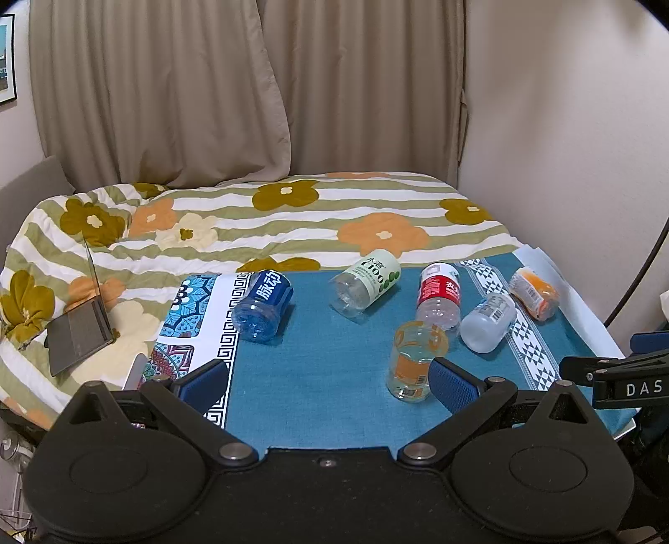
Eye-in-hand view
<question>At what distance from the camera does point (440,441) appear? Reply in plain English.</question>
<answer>It's 6.4 cm away.</answer>
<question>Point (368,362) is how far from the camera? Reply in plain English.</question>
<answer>About 39.2 cm from the camera.</answer>
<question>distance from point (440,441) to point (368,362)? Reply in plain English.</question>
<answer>Estimated: 33.4 cm.</answer>
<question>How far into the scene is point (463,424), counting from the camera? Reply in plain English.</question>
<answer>Roughly 7.0 cm.</answer>
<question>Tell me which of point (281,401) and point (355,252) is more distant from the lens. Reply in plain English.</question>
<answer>Point (355,252) is further away.</answer>
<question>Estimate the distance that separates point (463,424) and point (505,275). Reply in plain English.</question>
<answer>roughly 55.0 cm</answer>
